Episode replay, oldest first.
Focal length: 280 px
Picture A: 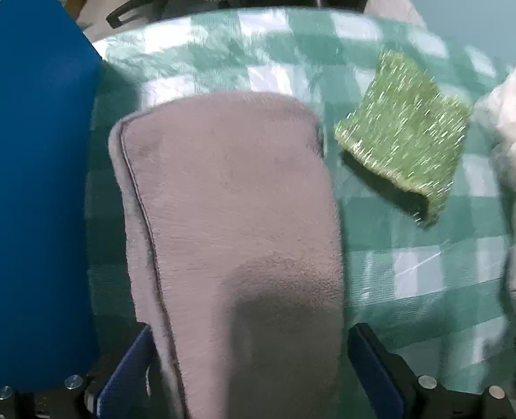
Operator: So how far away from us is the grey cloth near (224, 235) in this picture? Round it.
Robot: ~0.11 m.
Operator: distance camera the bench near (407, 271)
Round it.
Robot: ~0.14 m.
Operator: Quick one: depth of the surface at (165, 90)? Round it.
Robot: ~0.16 m.
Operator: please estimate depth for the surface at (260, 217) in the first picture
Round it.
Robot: ~0.11 m.
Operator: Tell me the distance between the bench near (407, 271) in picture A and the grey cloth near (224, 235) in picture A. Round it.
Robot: ~0.11 m.
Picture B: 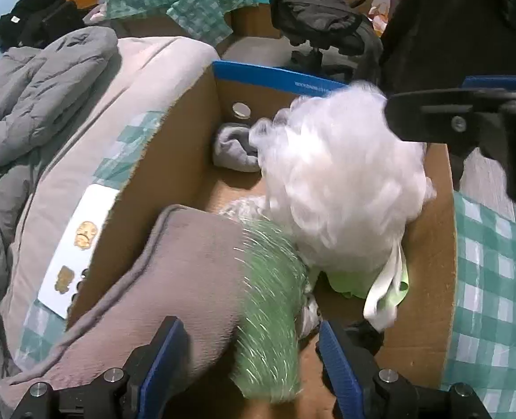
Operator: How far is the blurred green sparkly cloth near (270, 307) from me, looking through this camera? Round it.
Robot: ~0.15 m.
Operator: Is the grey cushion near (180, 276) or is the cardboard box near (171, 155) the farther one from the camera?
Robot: The cardboard box.
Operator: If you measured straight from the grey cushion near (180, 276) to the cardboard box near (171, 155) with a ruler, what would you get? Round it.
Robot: ~0.11 m.
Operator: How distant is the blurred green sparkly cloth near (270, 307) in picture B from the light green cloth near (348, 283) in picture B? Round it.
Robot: ~0.10 m.
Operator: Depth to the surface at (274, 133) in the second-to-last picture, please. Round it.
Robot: ~0.12 m.
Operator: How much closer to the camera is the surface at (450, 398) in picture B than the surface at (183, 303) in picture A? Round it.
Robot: 0.05 m.
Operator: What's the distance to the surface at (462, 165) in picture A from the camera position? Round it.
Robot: ~0.15 m.
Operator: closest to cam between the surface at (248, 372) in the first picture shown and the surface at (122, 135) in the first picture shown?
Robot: The surface at (248, 372) in the first picture shown.
